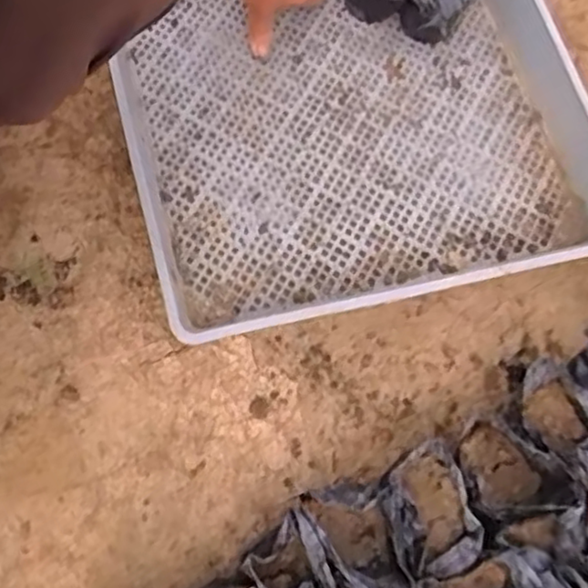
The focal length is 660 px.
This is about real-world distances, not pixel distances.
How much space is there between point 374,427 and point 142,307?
0.225 m

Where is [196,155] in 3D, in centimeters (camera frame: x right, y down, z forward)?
(-9.5, -13.5, 62.2)

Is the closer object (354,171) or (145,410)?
(145,410)

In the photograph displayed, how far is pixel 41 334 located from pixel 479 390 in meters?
0.388

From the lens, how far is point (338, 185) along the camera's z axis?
637 mm

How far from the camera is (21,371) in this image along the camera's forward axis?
55.1 centimetres

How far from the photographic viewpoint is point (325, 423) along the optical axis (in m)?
0.589

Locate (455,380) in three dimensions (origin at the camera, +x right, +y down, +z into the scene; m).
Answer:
(0.137, 0.073, 0.620)

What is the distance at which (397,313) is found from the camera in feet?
2.034

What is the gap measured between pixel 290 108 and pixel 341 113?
5.2 cm

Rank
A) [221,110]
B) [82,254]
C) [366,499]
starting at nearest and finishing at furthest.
[366,499] < [82,254] < [221,110]

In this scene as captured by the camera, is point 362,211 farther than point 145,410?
Yes

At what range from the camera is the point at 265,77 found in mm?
660

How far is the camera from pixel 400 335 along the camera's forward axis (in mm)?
618

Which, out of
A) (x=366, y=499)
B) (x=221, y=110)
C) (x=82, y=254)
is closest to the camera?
(x=366, y=499)

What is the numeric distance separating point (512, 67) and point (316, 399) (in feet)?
1.304

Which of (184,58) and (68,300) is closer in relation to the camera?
(68,300)

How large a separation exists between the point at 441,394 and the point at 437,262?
0.119 meters

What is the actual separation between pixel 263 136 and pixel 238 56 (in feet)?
0.320

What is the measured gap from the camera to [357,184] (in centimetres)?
64.1

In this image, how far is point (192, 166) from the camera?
0.617 m

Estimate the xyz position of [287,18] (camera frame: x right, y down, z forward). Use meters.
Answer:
(-0.007, -0.294, 0.682)

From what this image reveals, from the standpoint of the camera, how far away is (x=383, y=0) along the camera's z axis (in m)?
0.680
